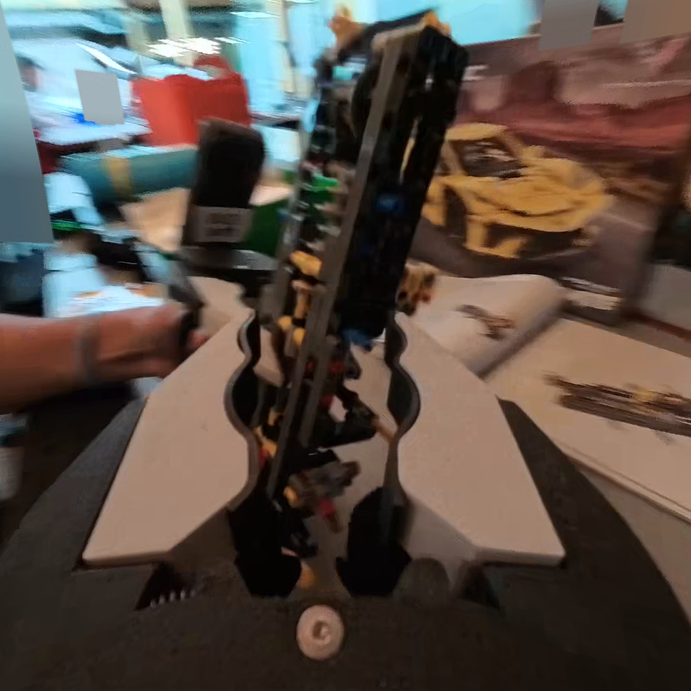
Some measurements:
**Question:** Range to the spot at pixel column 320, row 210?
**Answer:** roughly 14 cm

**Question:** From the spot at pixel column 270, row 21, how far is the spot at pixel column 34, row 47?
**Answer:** roughly 255 cm

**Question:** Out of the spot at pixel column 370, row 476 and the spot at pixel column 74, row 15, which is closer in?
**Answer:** the spot at pixel column 370, row 476

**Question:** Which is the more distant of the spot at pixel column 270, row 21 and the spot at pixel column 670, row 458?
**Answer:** the spot at pixel column 270, row 21

